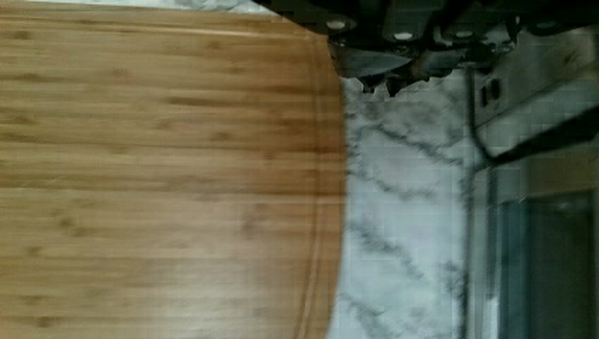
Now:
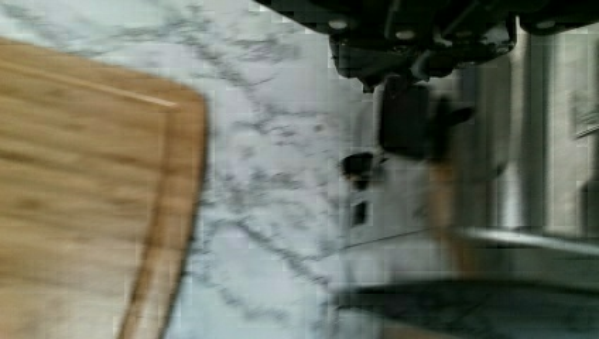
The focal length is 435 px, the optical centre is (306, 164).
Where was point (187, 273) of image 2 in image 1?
[348, 171]
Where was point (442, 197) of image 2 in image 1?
[587, 41]
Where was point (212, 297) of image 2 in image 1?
[371, 187]
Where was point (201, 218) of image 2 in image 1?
[347, 128]
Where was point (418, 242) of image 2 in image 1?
[570, 83]
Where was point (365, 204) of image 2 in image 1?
[496, 80]
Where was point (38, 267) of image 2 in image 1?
[241, 182]
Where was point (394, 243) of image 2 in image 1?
[541, 96]
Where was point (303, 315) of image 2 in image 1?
[448, 190]
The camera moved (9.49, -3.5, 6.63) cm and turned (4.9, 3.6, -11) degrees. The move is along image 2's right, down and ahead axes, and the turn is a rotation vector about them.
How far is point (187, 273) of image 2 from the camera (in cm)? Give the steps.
Match in image 1: (348, 171)
Lens distortion: small
Without the rotation = (348, 171) rotated by (-4.9, -3.6, 11) degrees = (315, 213)
Parallax in x = 315 - 187 = 128 px
Pixels from centre = 315 - 306 = 9 px
Depth = (focal length * move right - pixels from centre * move ahead) / parallax = (435 * 9.49 - 9 * 6.63) / 128 = (4128.15 - 59.67) / 128 = 4068.48 / 128 = 31.8 cm
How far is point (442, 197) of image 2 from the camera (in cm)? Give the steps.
Match in image 1: (587, 41)
Lens distortion: small
Without the rotation = (587, 41) rotated by (-4.9, -3.6, 11) degrees = (560, 134)
Parallax in x = 560 - 442 = 118 px
Pixels from centre = 560 - 306 = 254 px
Depth = (focal length * move right - pixels from centre * move ahead) / parallax = (435 * 9.49 - 254 * 6.63) / 118 = (4128.15 - 1684.02) / 118 = 2444.13 / 118 = 20.7 cm
